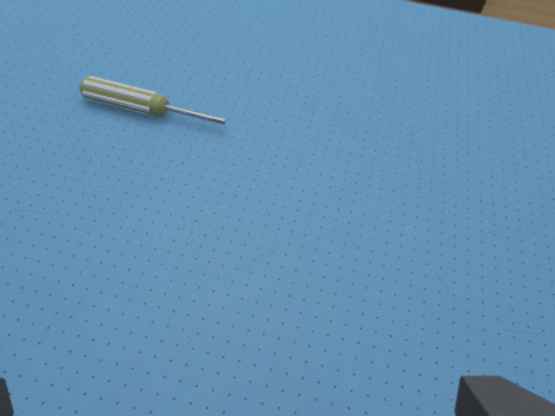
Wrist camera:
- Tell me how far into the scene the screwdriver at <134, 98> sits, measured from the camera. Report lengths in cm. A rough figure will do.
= 36
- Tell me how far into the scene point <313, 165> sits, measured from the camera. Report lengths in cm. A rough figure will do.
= 35
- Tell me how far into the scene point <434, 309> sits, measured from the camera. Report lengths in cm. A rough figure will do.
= 28
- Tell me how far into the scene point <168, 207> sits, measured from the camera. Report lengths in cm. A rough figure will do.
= 32
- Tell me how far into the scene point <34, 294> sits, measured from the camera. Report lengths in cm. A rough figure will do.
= 28
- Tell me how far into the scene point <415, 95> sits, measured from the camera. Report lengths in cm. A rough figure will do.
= 40
